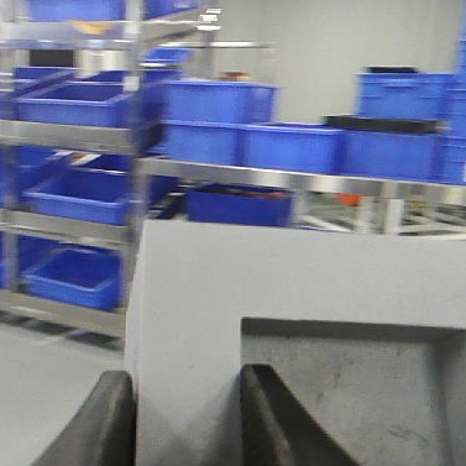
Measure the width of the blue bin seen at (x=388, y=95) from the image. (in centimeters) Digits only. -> 15.3
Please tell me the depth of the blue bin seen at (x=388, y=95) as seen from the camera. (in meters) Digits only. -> 2.218
